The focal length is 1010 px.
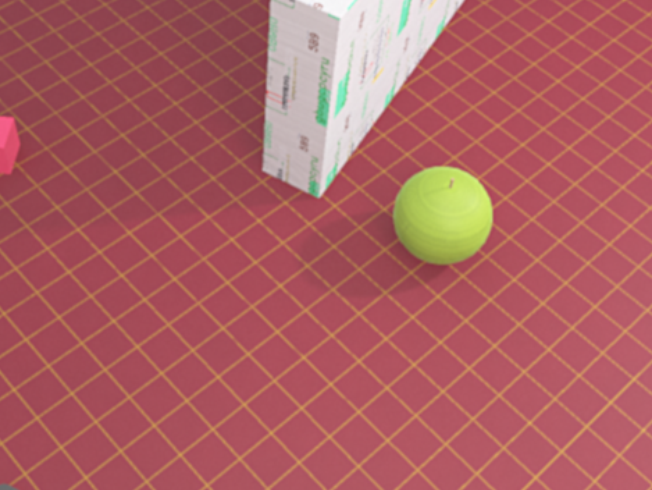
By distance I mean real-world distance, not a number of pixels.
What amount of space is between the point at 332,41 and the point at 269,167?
0.589 feet

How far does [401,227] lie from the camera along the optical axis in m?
0.808

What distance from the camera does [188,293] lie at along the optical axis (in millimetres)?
805

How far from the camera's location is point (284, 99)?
2.620 ft

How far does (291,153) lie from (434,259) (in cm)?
15.0

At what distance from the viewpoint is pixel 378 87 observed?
88.4 cm

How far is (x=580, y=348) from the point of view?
2.640ft

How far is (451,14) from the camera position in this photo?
101.3cm

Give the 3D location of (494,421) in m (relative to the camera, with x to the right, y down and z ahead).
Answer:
(0.125, 0.131, 0.762)

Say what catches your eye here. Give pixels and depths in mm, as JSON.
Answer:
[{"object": "box", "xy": [369, 7], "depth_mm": 754}]

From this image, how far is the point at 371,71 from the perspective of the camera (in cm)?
84.1

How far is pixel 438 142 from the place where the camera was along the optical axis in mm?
920

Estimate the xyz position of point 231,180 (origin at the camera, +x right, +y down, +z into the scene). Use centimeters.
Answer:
(-8.2, -5.6, 87.5)

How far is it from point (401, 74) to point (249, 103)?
0.472ft
